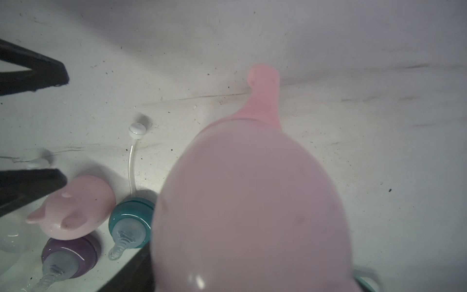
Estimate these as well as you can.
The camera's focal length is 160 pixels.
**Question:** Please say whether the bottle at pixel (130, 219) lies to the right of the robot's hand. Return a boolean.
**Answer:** False

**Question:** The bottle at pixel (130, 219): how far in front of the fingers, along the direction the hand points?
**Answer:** Around 8.0 centimetres to go.

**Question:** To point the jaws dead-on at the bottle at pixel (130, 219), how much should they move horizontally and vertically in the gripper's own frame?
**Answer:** Move the gripper 12.7 centimetres to the left and 8.5 centimetres down.

